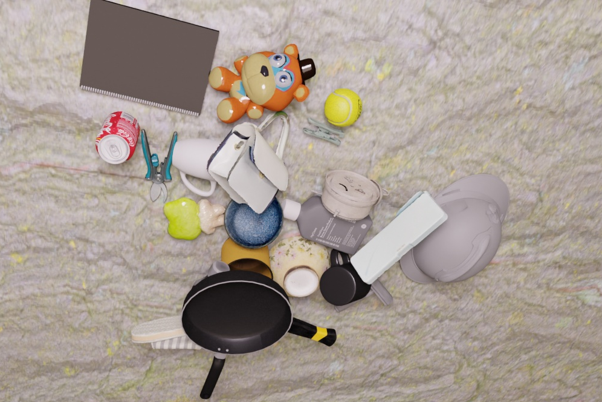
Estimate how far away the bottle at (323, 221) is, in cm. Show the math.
Opposite edges: (283, 205), (364, 237)
True size ≈ 17.0 cm
Size in the image = √((364 - 283)² + (237 - 205)²) = 87 px
Focal length ≈ 550 px
Distance from the camera = focal length × true size / size in the image = 550 × 17.0 / 87 = 107.5 cm
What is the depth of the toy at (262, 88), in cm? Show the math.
Opposite edges: (212, 88), (312, 59)
True size ≈ 17.3 cm
Size in the image = √((312 - 212)² + (88 - 59)²) = 104 px
Distance from the camera = focal length × true size / size in the image = 550 × 17.3 / 104 = 91.5 cm
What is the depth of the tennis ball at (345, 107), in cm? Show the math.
Opposite edges: (343, 88), (343, 127)
True size ≈ 6.8 cm
Size in the image = 127 - 88 = 39 px
Distance from the camera = focal length × true size / size in the image = 550 × 6.8 / 39 = 95.9 cm
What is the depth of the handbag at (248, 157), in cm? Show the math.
Opposite edges: (261, 124), (260, 214)
True size ≈ 15.6 cm
Size in the image = √((261 - 260)² + (214 - 124)²) = 90 px
Distance from the camera = focal length × true size / size in the image = 550 × 15.6 / 90 = 95.3 cm
